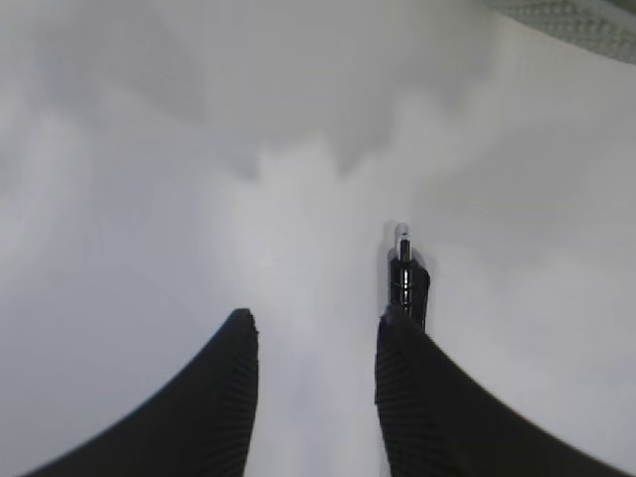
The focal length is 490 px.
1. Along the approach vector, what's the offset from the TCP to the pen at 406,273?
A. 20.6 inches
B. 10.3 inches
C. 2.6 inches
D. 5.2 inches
C.
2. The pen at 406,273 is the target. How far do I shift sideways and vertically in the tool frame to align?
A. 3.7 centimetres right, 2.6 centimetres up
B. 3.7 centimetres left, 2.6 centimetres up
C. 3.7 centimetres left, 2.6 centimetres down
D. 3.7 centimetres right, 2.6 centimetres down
D.
